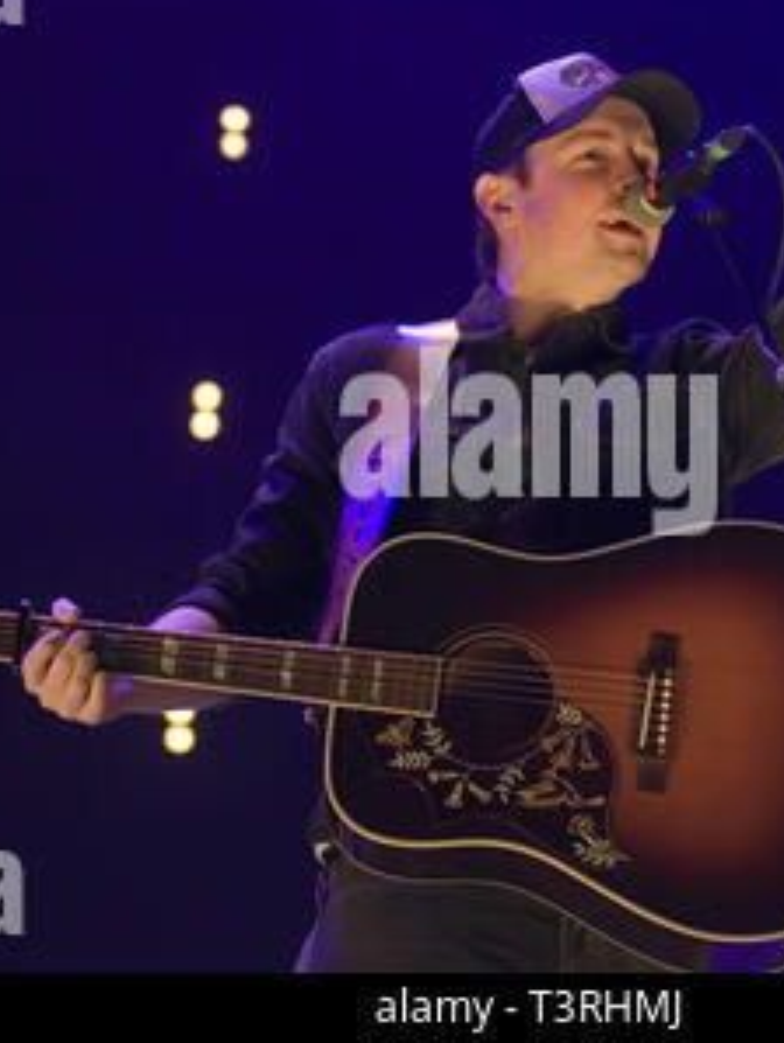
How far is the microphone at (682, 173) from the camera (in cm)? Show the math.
Opposite edges: (628, 215), (749, 137)
Real span across the view: about 21.6 cm
Apparent span = sqrt((749 - 628)^2 + (215 - 137)^2) = 144 px
Focal length: about 3230 px
Depth = focal length * real span / apparent span = 3230 * 21.6 / 144 = 484.5 cm
